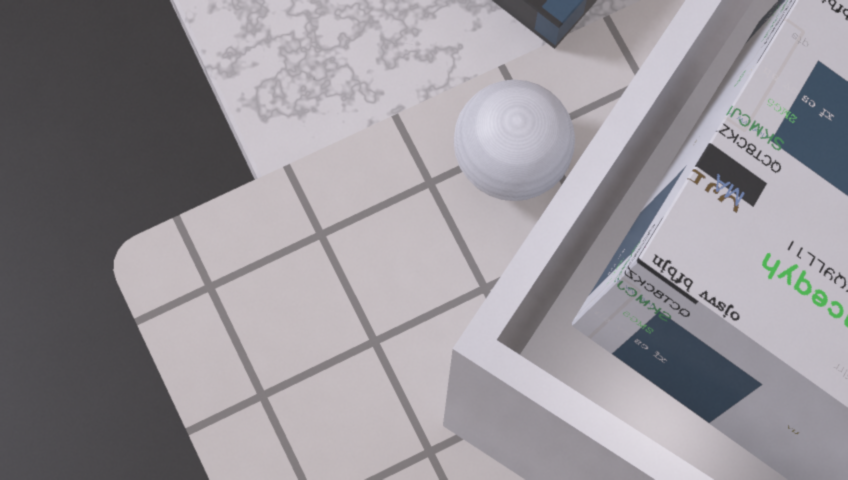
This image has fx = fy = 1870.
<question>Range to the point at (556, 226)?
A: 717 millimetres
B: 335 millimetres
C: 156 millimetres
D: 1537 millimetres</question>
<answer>A: 717 millimetres</answer>
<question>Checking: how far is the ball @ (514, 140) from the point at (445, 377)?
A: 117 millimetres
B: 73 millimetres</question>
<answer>A: 117 millimetres</answer>
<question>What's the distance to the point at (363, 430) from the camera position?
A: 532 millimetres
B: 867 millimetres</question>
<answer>B: 867 millimetres</answer>
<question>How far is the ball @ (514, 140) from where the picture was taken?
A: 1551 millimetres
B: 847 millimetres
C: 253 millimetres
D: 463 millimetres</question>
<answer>B: 847 millimetres</answer>
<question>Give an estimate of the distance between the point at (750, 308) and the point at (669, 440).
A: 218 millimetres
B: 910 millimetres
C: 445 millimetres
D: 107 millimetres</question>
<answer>A: 218 millimetres</answer>
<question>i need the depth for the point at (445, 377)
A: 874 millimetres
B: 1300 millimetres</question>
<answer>A: 874 millimetres</answer>
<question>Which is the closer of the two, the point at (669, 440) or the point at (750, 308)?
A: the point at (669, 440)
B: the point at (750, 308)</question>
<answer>B: the point at (750, 308)</answer>
